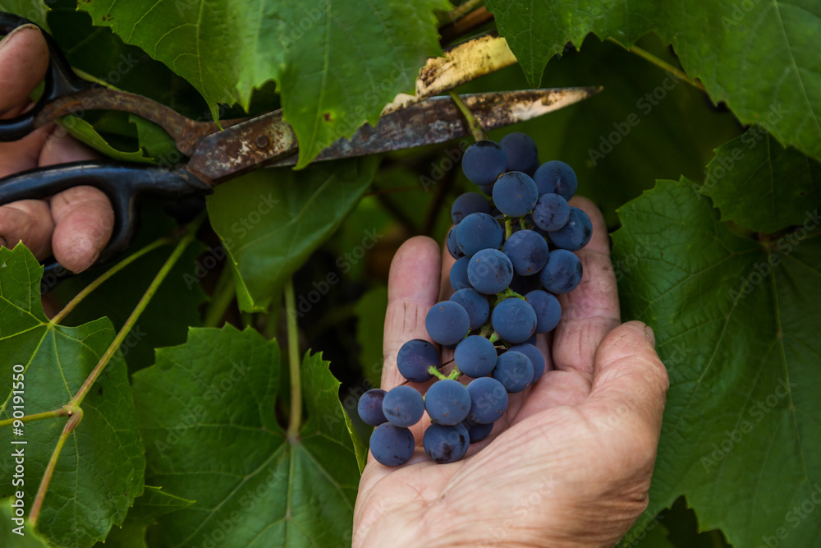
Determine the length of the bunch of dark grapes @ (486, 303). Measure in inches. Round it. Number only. 5
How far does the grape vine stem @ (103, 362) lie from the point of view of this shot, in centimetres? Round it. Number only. 29
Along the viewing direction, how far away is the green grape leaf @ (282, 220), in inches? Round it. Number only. 13
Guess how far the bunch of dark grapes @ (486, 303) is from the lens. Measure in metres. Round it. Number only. 0.28
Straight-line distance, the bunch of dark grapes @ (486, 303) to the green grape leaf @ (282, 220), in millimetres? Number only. 104
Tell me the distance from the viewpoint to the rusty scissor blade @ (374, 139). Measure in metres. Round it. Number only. 0.31
